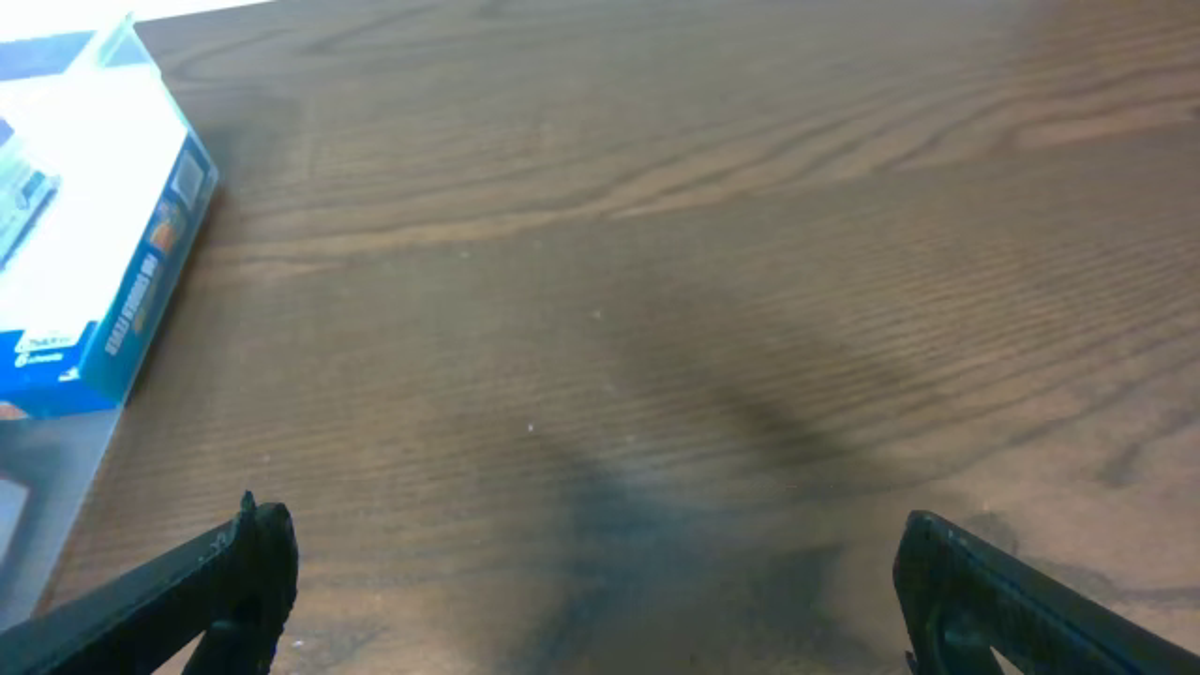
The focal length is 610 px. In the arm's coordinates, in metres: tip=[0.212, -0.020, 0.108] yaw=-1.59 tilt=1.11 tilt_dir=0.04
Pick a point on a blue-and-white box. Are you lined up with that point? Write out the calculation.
Blue-and-white box: at (113, 265)
Spot straight below the gripper: below the picture
Gap right in the picture ≈ -0.235 m
Gap up in the picture ≈ 0.165 m
Picture right, in the arm's axes = (cos(yaw), sin(yaw)) = (cos(-1.59), sin(-1.59)) = (-0.019, -1.000)
Picture up, in the arm's axes = (-sin(yaw), cos(yaw)) = (1.000, -0.019)
Move = gap right * picture right + gap up * picture up = -0.235 * (-0.019, -1.000) + 0.165 * (1.000, -0.019) = (0.169, 0.232) m
Goal = tip + move = (0.212, -0.020) + (0.169, 0.232) = (0.381, 0.212) m
Distance to move = sqrt(0.169^2 + 0.232^2) = 0.287 m
Lined up (within 0.02 m)? 0.287 >= 0.02, so no
